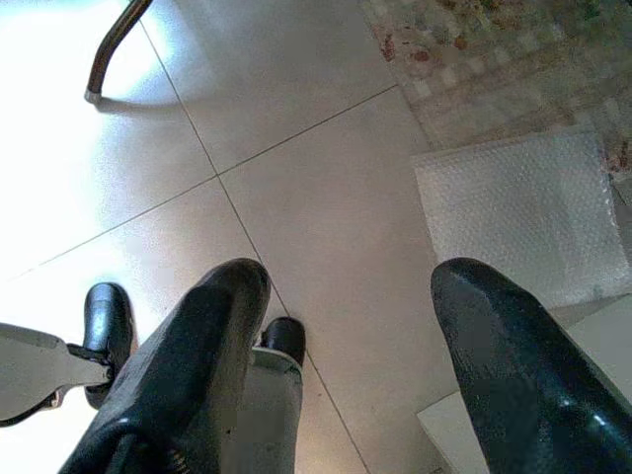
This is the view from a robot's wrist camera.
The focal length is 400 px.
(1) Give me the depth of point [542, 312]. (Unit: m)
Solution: 0.07 m.
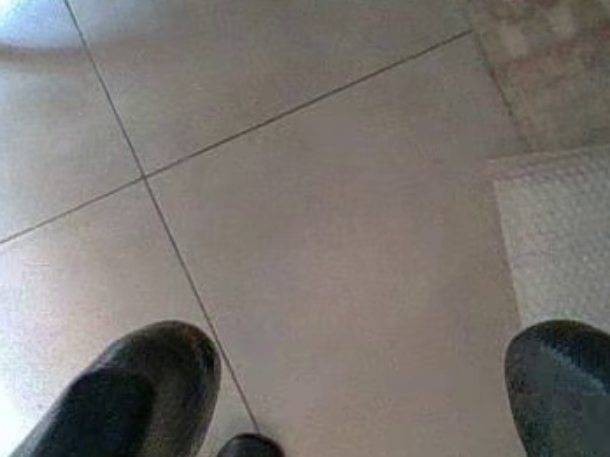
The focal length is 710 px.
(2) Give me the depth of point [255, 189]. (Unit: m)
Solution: 0.68 m.
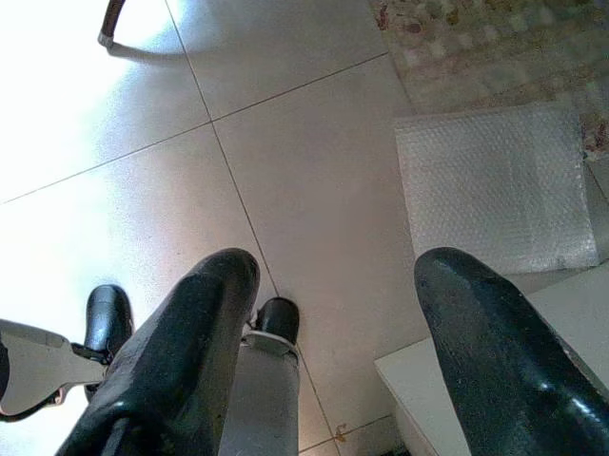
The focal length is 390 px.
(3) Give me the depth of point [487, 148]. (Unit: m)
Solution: 0.68 m.
